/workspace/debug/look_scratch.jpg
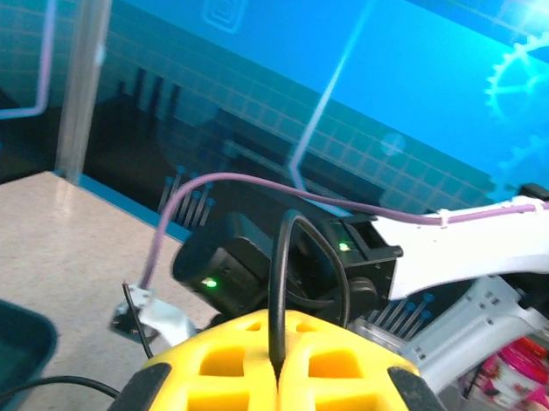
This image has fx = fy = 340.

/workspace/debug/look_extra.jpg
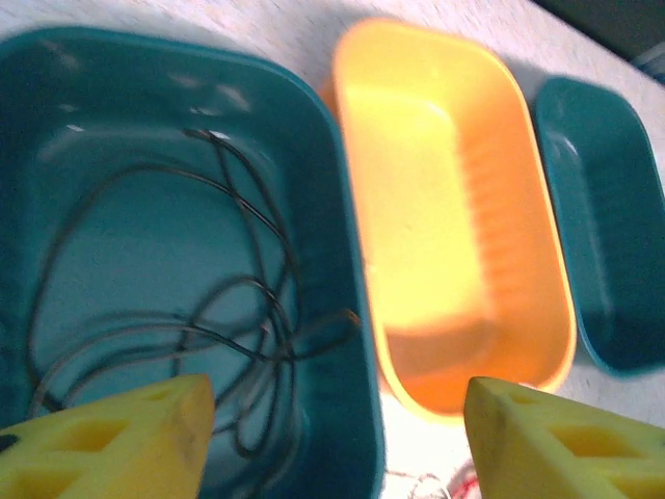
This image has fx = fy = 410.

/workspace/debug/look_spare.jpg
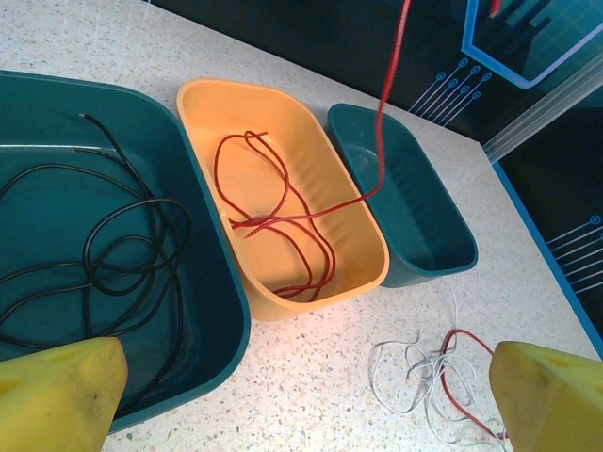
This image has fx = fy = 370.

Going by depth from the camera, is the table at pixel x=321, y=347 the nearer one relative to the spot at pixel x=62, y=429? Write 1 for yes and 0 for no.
0
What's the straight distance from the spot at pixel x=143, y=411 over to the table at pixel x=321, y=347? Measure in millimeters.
183
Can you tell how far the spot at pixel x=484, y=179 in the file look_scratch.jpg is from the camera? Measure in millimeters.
616
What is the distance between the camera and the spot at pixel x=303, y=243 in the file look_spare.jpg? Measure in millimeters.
392
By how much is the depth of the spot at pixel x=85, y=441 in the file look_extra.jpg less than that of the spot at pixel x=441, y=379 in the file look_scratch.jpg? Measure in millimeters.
320
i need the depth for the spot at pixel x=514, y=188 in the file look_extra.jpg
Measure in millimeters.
305
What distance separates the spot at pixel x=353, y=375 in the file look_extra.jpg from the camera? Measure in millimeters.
206
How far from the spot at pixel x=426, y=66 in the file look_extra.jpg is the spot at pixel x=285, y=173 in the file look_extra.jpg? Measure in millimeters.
134
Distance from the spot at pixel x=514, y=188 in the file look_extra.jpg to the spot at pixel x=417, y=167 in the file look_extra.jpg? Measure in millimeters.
75
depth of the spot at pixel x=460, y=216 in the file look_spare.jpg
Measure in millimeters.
470
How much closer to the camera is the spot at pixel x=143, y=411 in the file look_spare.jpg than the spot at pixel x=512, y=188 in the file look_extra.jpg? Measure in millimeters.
120
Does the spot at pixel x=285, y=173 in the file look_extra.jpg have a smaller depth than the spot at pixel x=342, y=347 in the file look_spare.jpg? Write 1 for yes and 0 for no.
1
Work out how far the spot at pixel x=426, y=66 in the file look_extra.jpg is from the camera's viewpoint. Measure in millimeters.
292
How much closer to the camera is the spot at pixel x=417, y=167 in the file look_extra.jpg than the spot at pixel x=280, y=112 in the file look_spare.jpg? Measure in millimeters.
104
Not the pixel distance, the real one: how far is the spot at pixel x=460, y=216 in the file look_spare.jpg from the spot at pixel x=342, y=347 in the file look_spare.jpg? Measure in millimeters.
241
